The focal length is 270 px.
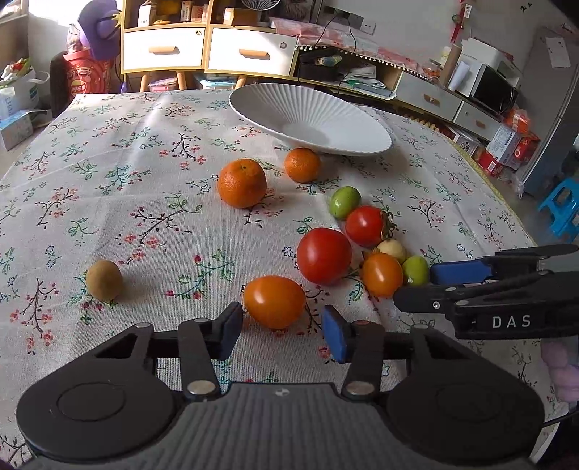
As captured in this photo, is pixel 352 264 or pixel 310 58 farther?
pixel 310 58

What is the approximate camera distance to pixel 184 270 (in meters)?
0.175

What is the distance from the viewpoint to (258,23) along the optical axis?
860mm

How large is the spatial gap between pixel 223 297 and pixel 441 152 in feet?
1.546

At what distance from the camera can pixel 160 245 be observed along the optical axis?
0.606 ft

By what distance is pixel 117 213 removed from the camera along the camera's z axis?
195 mm

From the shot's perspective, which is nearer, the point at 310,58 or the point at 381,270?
the point at 381,270

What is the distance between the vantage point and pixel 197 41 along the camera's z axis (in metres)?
0.815

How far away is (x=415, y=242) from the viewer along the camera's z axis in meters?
0.234

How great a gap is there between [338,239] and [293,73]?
1119mm

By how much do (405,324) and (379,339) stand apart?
10.9cm

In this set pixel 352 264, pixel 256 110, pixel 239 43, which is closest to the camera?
pixel 352 264

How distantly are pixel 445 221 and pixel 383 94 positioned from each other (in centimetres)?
110.0

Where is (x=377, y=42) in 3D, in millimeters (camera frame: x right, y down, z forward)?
(530, -1133, 1101)

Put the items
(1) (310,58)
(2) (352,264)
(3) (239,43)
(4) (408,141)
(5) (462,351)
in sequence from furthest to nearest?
1. (1) (310,58)
2. (3) (239,43)
3. (4) (408,141)
4. (2) (352,264)
5. (5) (462,351)

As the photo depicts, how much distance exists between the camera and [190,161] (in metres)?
0.252

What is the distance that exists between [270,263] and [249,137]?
18.4cm

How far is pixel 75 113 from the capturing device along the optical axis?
298mm

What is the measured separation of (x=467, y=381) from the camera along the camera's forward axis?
0.173ft

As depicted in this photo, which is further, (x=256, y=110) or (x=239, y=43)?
(x=239, y=43)

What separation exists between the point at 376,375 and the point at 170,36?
1.225 meters

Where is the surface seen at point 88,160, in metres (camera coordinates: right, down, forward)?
(-0.212, -0.096, 0.229)

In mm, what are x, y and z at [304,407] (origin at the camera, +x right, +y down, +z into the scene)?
(5, 36, 53)
